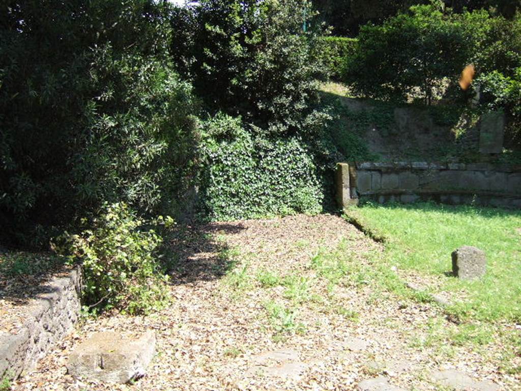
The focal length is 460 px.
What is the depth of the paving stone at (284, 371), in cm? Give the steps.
Opposite edges: (264, 373), (305, 368)
Actual size ≈ 35.5 cm
Size in the image = sqrt((305 - 264)^2 + (373 - 368)^2) = 41 px
Distance = focal length * actual size / size in the image = 460 * 35.5 / 41 = 398.3 cm
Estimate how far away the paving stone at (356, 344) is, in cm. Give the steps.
Opposite edges: (343, 342), (366, 347)
Actual size ≈ 23.7 cm
Size in the image = sqrt((366 - 343)^2 + (347 - 342)^2) = 24 px
Distance = focal length * actual size / size in the image = 460 * 23.7 / 24 = 454.2 cm
